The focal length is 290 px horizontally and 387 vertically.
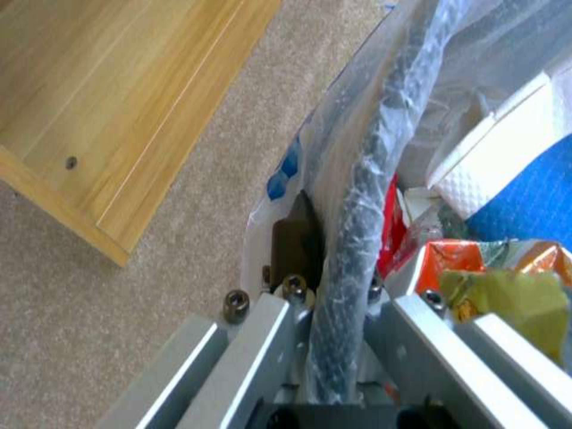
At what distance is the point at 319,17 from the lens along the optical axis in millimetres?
565

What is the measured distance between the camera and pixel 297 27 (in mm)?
553

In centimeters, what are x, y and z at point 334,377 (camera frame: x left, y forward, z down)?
(-1.5, 8.8, 3.7)

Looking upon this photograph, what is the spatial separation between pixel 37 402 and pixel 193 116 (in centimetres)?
33.1

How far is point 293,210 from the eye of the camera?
0.422ft

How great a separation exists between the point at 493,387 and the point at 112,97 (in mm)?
433

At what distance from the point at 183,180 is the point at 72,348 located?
0.709ft

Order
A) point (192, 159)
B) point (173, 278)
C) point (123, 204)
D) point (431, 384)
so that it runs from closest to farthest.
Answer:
point (431, 384) < point (123, 204) < point (173, 278) < point (192, 159)

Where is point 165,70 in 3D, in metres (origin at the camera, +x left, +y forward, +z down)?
(0.160, 0.392, -0.149)

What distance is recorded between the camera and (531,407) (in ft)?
0.218

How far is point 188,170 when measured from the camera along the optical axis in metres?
0.449

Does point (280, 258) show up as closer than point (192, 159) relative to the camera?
Yes

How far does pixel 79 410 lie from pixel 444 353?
16.60 inches

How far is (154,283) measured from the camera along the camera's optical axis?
15.61 inches

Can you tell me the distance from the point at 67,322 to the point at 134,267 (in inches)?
3.67

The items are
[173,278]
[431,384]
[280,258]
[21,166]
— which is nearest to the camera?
[431,384]

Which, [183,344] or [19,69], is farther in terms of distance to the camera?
[19,69]

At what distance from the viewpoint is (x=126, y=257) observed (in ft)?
1.296

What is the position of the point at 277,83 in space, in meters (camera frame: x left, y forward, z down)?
(0.011, 0.509, -0.175)

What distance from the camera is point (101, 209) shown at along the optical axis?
1.085 ft

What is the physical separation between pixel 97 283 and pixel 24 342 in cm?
9.3

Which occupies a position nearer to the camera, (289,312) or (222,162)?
(289,312)

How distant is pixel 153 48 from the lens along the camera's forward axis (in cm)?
40.0
